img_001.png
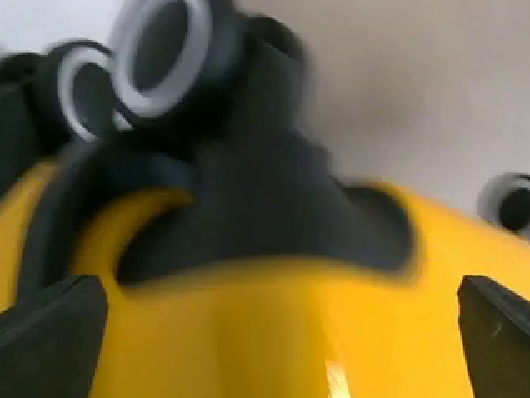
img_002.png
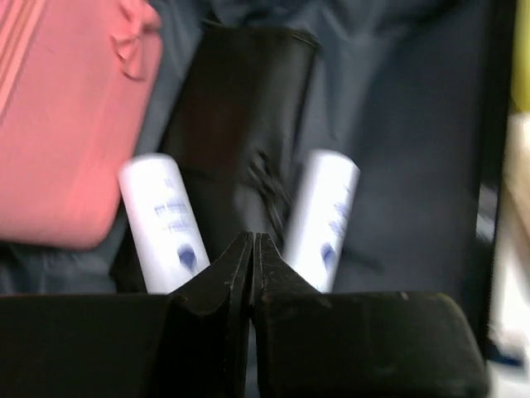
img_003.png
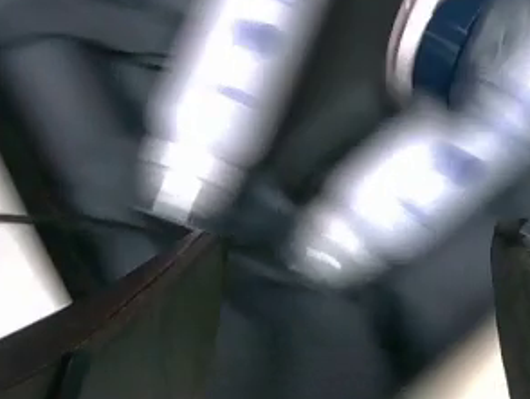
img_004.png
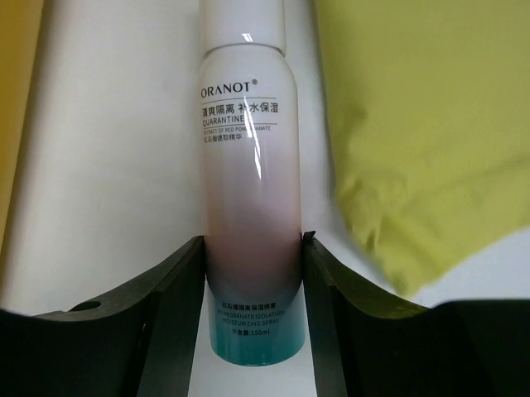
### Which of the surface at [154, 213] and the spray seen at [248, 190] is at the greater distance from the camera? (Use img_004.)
I think the surface at [154, 213].

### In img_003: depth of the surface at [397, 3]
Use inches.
11.3 inches or so.

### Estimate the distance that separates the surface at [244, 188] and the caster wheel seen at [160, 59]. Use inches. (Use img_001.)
Roughly 2.3 inches.

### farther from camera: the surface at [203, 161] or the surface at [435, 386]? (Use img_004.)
The surface at [203, 161], by depth.

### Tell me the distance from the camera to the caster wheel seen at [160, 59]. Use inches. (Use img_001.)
8.2 inches or so.

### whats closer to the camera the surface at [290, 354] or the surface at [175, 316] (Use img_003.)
Going with the surface at [175, 316].

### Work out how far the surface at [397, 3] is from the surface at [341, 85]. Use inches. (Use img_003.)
Roughly 1.7 inches in a straight line.

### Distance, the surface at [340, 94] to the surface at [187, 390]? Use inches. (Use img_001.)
It comes to 16.7 inches.

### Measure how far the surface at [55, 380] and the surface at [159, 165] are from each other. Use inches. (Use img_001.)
Around 4.0 inches, point to point.

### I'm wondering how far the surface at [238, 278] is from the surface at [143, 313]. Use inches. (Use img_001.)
Just about 1.2 inches.

